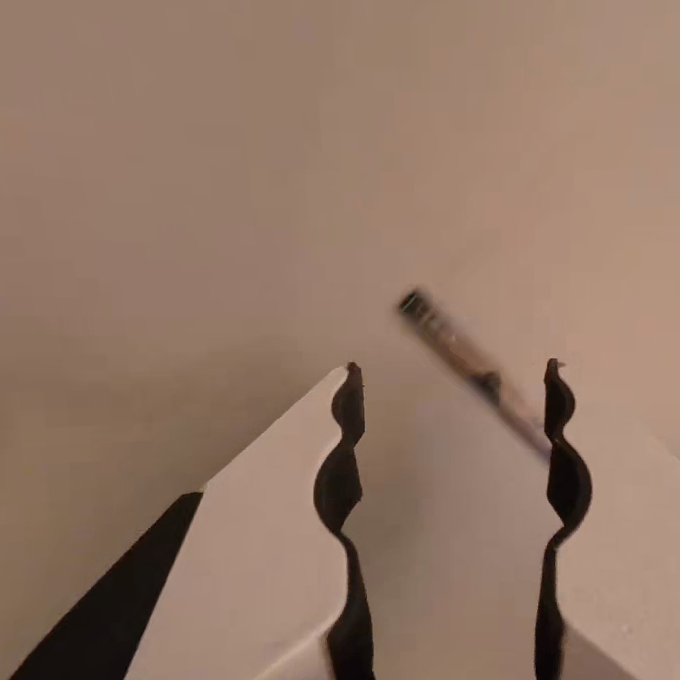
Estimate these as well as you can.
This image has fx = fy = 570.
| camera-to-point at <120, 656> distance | 7 cm |
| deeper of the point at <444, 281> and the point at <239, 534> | the point at <444, 281> |
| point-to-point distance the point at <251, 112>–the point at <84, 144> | 5 cm |
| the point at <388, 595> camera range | 18 cm |
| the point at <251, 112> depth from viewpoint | 20 cm |
